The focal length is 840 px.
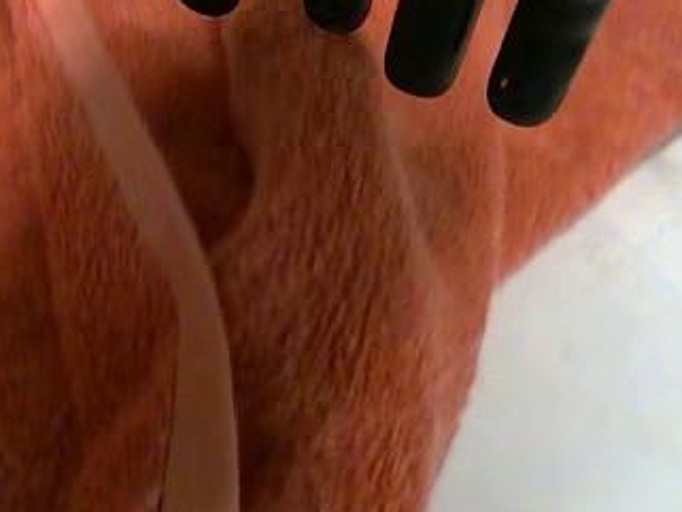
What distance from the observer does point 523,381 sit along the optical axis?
21.1cm

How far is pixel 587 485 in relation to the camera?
7.98 inches

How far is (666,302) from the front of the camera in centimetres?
25.4

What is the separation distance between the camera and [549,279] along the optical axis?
23.6 centimetres

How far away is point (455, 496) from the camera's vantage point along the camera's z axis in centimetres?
18.3

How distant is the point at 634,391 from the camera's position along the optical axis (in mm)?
227

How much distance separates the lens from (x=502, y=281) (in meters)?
0.226
